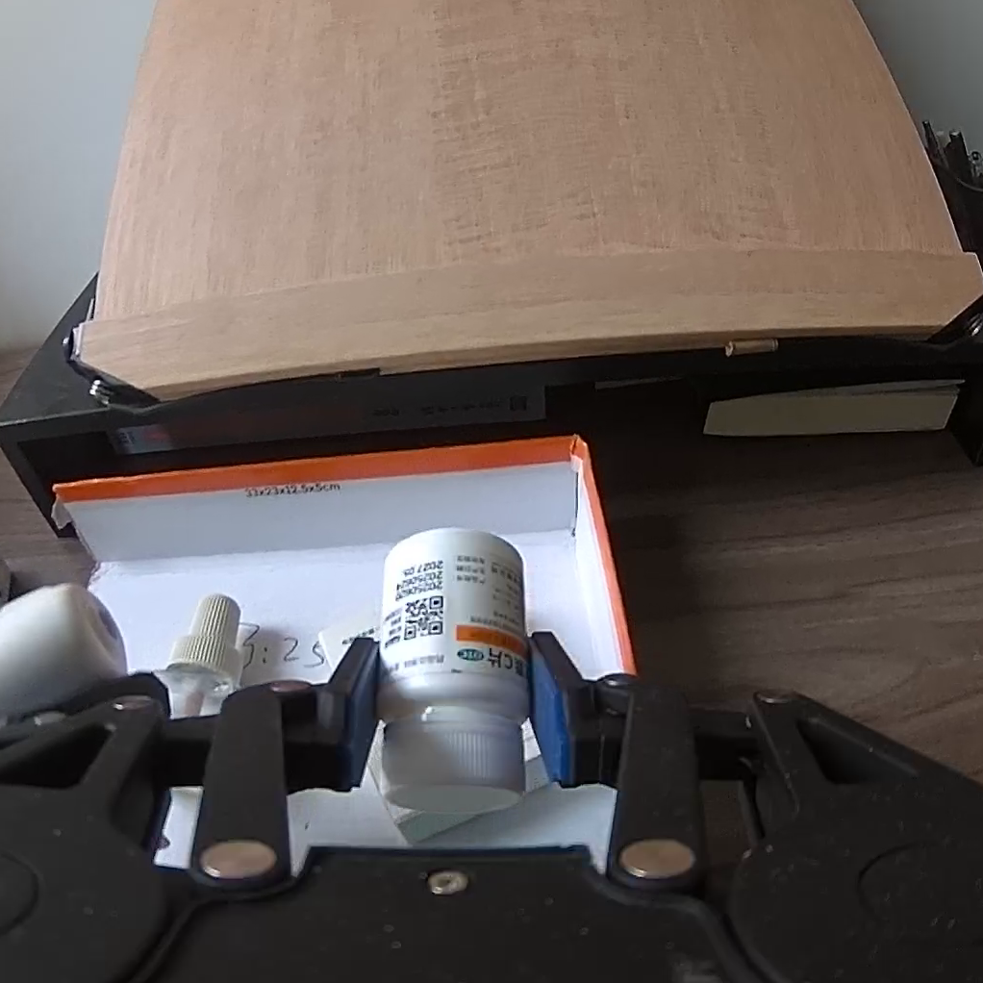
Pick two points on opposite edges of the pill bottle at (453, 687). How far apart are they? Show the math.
Physical size ≈ 5.4 cm
Edge pixels: (453, 529), (453, 813)
Size in the image = 813 - 529 = 284 px
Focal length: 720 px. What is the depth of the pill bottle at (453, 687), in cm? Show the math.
Depth = focal length × physical size / size in the image = 720 × 5.4 / 284 = 13.7 cm
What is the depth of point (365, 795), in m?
0.217
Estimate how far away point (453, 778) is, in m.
0.115
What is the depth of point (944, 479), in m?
0.290
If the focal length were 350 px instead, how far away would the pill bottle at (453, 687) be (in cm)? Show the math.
Depth = focal length × physical size / size in the image = 350 × 5.4 / 284 = 6.7 cm
